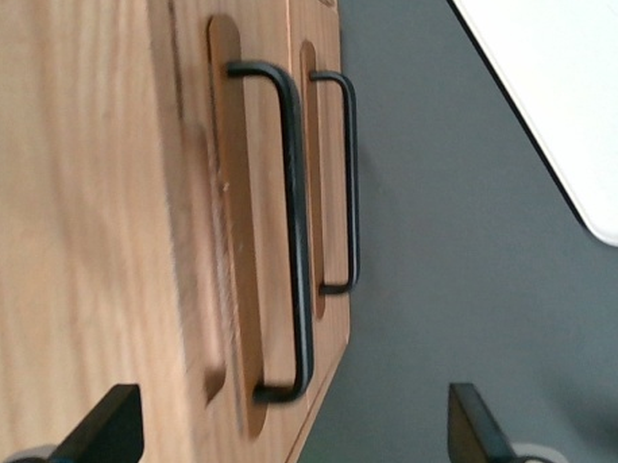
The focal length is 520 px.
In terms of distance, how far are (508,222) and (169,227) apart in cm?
37.4

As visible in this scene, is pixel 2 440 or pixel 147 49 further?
pixel 2 440

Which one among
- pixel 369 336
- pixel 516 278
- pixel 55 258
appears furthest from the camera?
pixel 369 336

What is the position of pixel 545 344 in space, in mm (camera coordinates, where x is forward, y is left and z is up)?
(496, -228, -109)

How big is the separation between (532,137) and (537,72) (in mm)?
56

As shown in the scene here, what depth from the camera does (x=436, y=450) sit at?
55.2 centimetres

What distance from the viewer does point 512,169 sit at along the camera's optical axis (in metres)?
0.47

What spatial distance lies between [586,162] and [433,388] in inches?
10.45

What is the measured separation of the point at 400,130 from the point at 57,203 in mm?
349

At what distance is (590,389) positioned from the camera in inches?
19.46

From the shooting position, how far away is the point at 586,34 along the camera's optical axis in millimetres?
424

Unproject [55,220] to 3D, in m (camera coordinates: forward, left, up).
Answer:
(0.202, 0.098, 0.004)

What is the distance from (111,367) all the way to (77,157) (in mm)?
84

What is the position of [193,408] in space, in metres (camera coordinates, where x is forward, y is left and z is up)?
(0.209, 0.046, -0.070)

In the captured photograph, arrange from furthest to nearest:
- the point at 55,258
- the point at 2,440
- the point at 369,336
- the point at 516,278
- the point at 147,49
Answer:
the point at 369,336 → the point at 516,278 → the point at 2,440 → the point at 55,258 → the point at 147,49

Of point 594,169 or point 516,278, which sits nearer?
point 594,169

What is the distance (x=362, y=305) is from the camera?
21.13 inches

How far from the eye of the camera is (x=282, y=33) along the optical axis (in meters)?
0.31

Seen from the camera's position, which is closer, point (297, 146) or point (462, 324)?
point (297, 146)

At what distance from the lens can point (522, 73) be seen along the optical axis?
1.457 feet

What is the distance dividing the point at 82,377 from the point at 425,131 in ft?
1.20

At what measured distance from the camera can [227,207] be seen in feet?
0.75

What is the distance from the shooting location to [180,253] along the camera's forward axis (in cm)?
19.6
